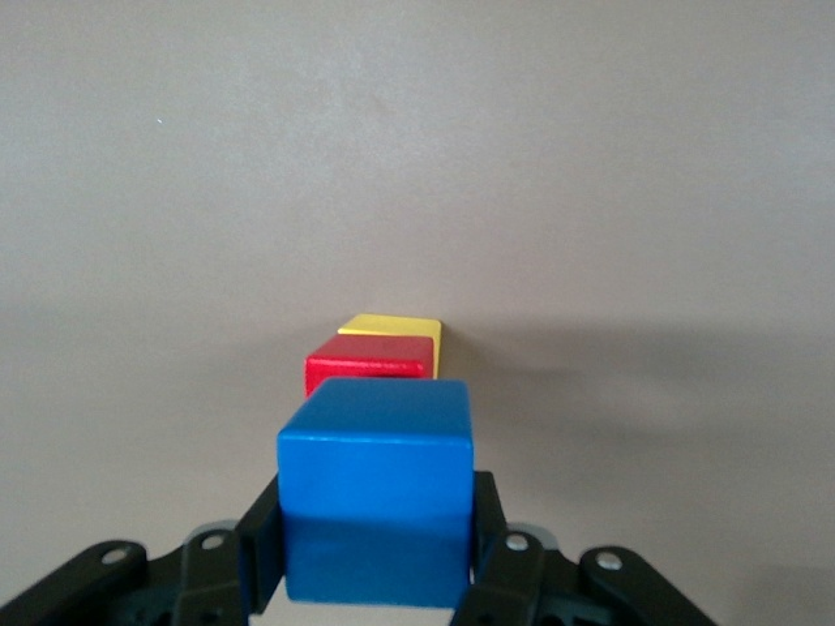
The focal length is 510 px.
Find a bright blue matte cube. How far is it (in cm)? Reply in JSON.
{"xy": [375, 453], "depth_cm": 13.1}
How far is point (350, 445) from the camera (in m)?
0.130
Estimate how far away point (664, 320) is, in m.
0.281
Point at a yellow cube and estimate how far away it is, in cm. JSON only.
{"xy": [367, 322], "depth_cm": 27.0}
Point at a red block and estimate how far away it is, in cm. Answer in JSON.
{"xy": [349, 355], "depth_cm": 20.1}
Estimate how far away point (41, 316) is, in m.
0.315
